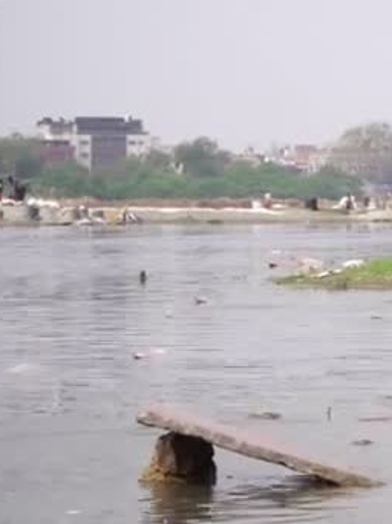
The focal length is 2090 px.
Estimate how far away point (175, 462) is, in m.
9.102
